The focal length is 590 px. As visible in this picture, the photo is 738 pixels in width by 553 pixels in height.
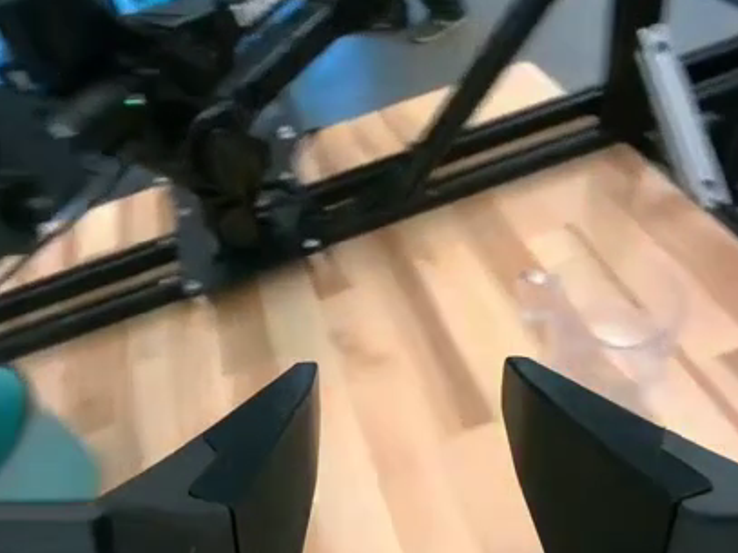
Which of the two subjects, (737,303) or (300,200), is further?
(300,200)

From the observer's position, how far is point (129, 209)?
624 mm

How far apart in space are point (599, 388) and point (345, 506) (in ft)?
0.595

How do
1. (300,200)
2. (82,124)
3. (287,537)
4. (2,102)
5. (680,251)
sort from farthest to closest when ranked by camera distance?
(300,200)
(680,251)
(82,124)
(2,102)
(287,537)

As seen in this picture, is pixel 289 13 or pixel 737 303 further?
pixel 289 13

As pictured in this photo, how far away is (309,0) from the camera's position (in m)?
0.486

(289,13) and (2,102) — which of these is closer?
(2,102)

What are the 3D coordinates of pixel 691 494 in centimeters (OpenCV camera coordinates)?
(3.3, 2.2, 6.0)

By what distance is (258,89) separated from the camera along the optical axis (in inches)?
18.09

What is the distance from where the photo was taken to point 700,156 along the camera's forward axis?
0.483 m

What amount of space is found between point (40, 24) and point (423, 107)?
16.29 inches

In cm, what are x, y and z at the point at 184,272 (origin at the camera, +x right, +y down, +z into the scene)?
(-16.1, -0.3, 50.5)

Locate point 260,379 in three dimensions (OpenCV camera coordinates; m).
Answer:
(-0.083, 0.079, 0.445)

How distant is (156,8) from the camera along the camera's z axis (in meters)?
0.384

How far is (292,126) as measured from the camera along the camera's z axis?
646mm

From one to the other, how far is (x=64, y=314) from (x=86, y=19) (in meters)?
0.278

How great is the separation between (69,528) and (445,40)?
105.23 inches

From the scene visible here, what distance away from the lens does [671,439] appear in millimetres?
73

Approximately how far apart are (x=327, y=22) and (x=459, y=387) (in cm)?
32.1

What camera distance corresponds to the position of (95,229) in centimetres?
61.0

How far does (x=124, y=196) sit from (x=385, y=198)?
0.309 m

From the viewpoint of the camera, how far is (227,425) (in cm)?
7.7

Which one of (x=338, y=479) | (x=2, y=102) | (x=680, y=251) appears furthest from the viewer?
(x=680, y=251)
